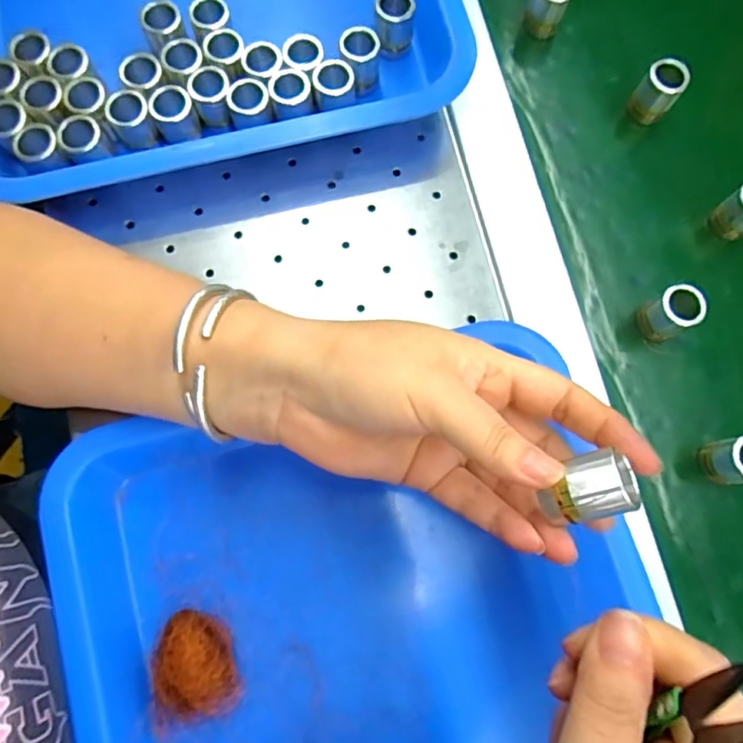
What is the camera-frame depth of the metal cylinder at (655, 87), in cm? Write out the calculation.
Edge pixels: (680, 60), (637, 123)
Real size across the view: about 4.6 cm
Size in the image = sqrt((680 - 637)^2 + (123 - 60)^2) = 76 px
Focal length: about 570 px
Depth = focal length * real size / size in the image = 570 * 4.6 / 76 = 34.5 cm
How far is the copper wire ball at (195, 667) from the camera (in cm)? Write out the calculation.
Edge pixels: (192, 608), (192, 722)
Real size across the view: about 5.2 cm
Size in the image = 722 - 608 = 114 px
Depth = focal length * real size / size in the image = 570 * 5.2 / 114 = 26.0 cm
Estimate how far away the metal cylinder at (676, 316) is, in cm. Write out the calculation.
Edge pixels: (637, 327), (704, 295)
Real size across the view: about 4.1 cm
Size in the image = sqrt((704 - 637)^2 + (327 - 295)^2) = 74 px
Depth = focal length * real size / size in the image = 570 * 4.1 / 74 = 31.6 cm
